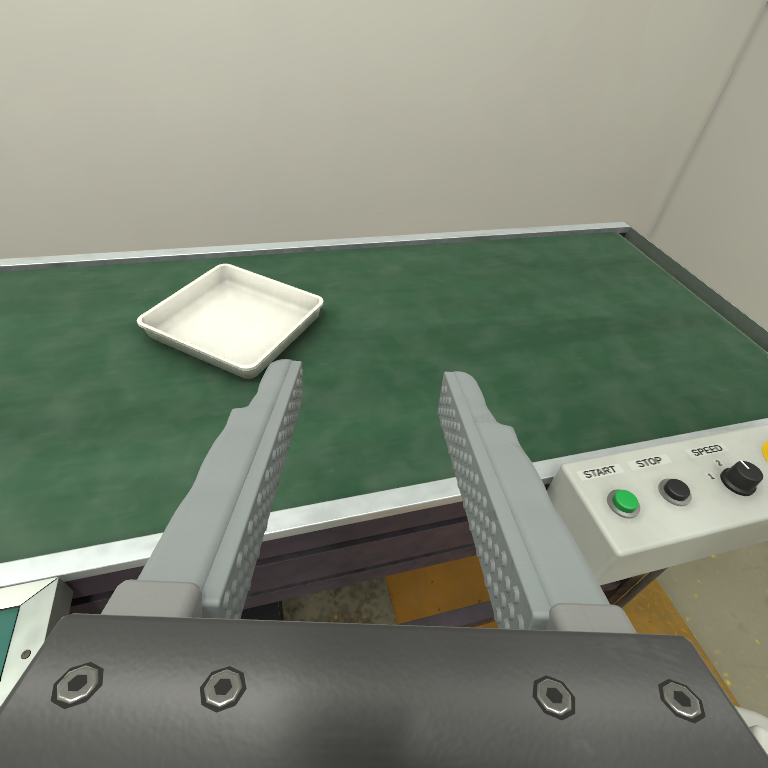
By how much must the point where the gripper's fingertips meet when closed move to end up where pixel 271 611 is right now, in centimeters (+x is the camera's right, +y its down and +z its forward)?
(-18.4, 38.0, 61.4)

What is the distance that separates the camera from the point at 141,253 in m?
0.76

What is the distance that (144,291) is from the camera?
2.294 feet

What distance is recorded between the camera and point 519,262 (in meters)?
0.84

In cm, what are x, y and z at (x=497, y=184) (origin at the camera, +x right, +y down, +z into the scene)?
(44.2, -77.7, 182.1)

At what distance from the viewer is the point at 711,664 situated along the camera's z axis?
1.07m

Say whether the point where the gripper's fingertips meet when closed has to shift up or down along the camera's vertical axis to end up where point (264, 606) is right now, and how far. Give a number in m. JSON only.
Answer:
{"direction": "down", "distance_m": 0.373}

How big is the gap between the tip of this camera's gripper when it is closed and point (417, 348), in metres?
0.49

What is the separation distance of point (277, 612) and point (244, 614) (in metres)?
0.05

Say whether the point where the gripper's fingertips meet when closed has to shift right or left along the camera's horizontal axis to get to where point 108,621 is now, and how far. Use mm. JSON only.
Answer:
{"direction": "left", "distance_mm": 29}

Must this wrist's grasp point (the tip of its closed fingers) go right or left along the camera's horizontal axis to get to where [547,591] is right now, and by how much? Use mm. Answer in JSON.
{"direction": "right", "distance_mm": 32}

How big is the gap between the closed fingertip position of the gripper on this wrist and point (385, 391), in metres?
0.42

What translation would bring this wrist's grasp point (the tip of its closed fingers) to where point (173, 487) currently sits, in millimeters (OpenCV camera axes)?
(-207, 103, 301)

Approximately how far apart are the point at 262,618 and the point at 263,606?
0.063 feet

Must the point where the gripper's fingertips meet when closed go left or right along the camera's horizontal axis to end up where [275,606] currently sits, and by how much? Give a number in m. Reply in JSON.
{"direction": "left", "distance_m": 0.179}

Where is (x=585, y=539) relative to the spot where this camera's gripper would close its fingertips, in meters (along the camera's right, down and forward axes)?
(0.201, 0.151, 0.289)

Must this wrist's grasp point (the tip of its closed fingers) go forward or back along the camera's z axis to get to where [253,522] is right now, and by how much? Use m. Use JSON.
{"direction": "back", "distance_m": 0.077}

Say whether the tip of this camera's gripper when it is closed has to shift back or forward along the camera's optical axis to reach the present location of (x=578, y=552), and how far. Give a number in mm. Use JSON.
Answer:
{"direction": "back", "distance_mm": 79}

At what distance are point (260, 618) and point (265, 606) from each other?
0.02 meters

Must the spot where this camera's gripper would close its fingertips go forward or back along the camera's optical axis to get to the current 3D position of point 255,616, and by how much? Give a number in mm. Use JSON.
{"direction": "forward", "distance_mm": 606}
